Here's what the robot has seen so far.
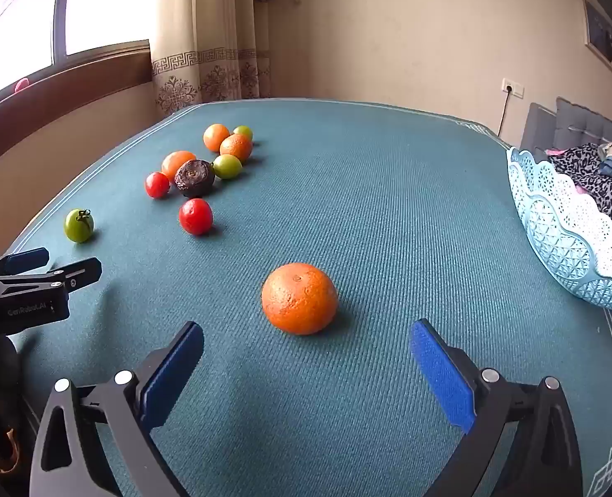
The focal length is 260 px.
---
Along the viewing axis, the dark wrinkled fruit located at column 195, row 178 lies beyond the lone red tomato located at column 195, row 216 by 4.5 cm.
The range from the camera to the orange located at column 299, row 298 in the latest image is 12.0 cm.
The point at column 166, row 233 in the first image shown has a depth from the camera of 19.7 cm.
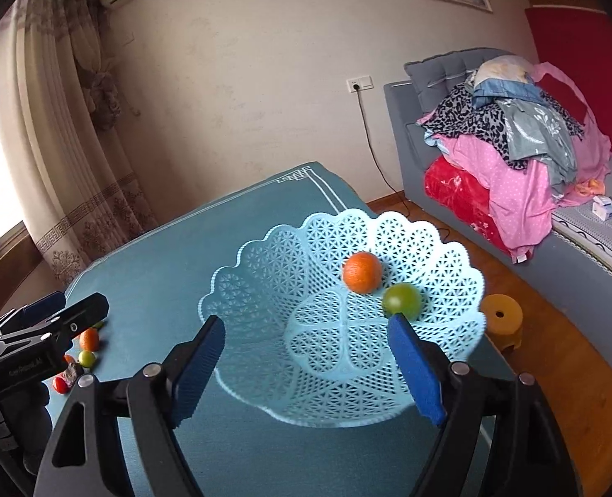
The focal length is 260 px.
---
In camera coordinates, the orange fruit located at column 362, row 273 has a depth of 22.0 cm.
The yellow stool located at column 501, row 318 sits 67.2 cm from the camera.
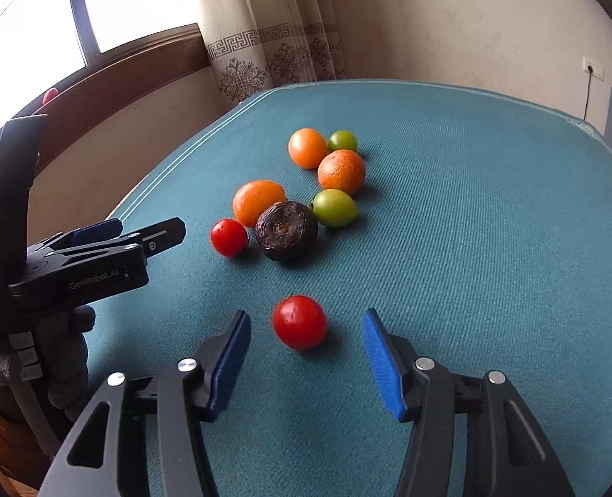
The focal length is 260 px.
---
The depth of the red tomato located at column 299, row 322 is 12.0 cm.
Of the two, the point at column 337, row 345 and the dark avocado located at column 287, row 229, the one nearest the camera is the point at column 337, row 345.
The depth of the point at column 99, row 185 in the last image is 39.6 cm.
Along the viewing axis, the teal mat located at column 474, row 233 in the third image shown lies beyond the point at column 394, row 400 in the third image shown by 8.9 cm.
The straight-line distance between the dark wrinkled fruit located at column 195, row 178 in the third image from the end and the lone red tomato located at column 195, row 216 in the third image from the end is 6.7 cm.
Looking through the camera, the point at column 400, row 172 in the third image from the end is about 27.1 cm away.
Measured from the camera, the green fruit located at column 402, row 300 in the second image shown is 18.2 cm away.
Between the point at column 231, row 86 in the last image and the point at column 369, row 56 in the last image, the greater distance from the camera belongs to the point at column 369, row 56 in the last image.
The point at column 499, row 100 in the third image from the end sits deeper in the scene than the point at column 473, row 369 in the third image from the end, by 97.3 cm.
